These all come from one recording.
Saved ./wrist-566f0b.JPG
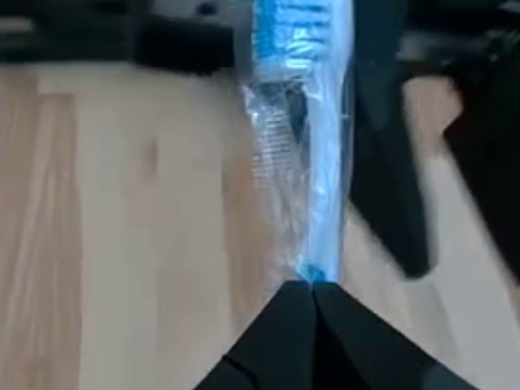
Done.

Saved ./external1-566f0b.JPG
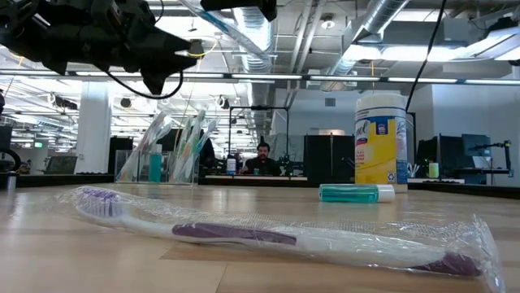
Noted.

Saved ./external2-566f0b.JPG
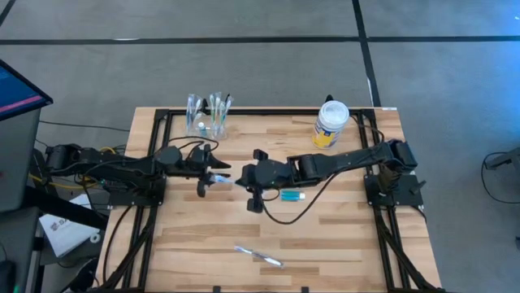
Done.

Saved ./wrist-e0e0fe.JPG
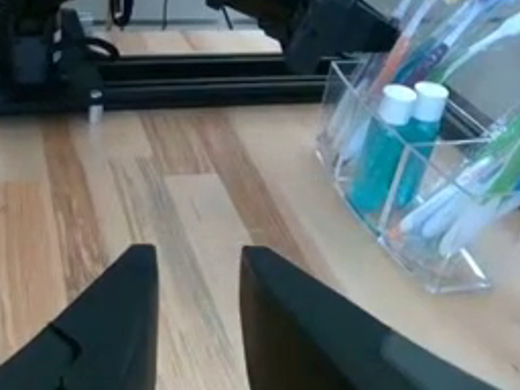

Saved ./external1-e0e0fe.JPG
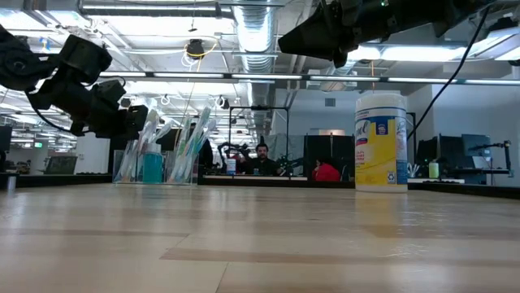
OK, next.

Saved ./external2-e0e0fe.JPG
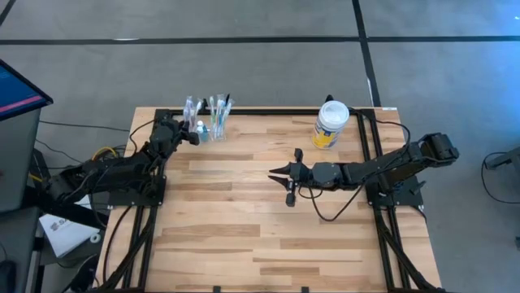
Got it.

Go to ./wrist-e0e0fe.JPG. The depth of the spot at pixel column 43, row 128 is 53.3 cm.
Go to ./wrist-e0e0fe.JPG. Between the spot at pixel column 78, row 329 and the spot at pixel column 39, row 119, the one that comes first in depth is the spot at pixel column 78, row 329.
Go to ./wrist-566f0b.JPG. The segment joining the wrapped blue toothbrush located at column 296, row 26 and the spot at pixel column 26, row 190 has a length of 33.9 cm.
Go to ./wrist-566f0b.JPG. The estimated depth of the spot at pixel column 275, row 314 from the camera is 9.0 cm.
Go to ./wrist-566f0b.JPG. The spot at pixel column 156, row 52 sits 19.7 cm from the camera.
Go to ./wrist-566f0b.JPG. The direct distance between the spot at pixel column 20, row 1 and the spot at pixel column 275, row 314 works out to 42.0 cm.
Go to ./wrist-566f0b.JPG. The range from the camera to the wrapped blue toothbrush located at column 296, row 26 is 11.8 cm.
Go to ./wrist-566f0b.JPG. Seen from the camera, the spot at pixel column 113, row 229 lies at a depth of 40.1 cm.
